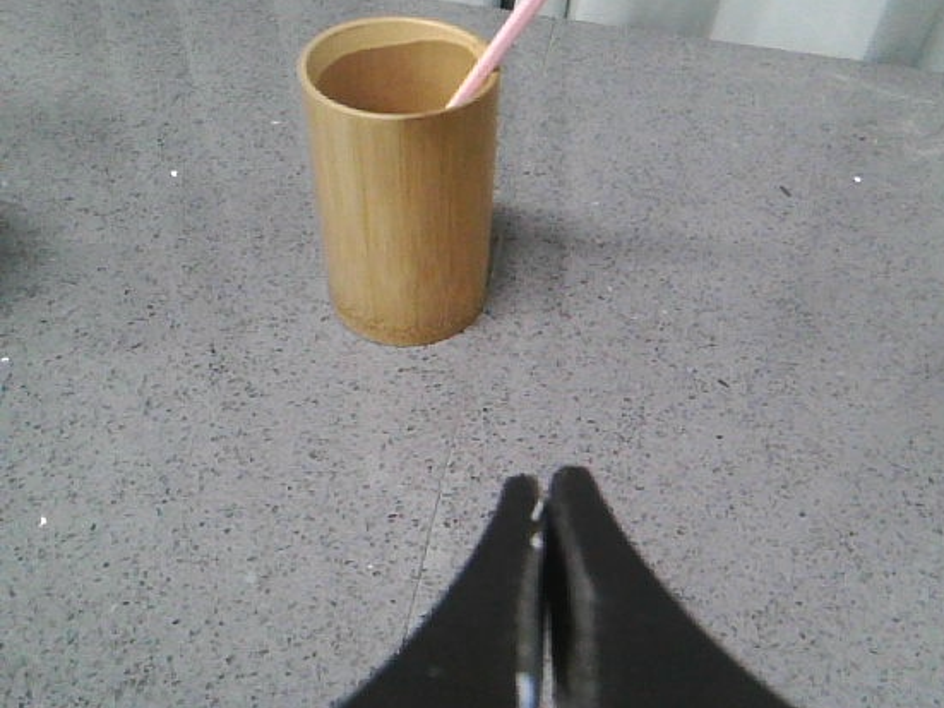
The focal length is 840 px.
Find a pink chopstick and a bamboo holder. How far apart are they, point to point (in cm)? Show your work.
Pink chopstick: at (531, 9), depth ≈ 30.6 cm
Bamboo holder: at (401, 162), depth ≈ 33.0 cm
Difference in the image plane ≈ 7.2 cm
Depth difference = 33.0 - 30.6 = 2.4 cm
Straight-line distance = sqrt(difference in the image plane^2 + depth difference^2) = sqrt(7.2^2 + 2.4^2) = 7.6 cm
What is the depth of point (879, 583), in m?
0.340
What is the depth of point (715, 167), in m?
0.546
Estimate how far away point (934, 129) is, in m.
0.604
